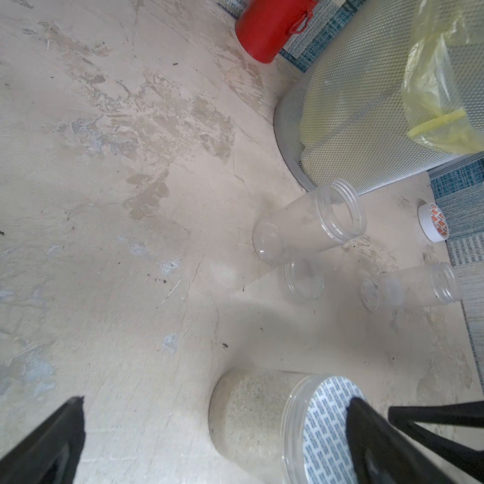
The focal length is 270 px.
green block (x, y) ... not in view
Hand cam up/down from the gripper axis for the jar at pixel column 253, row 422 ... down
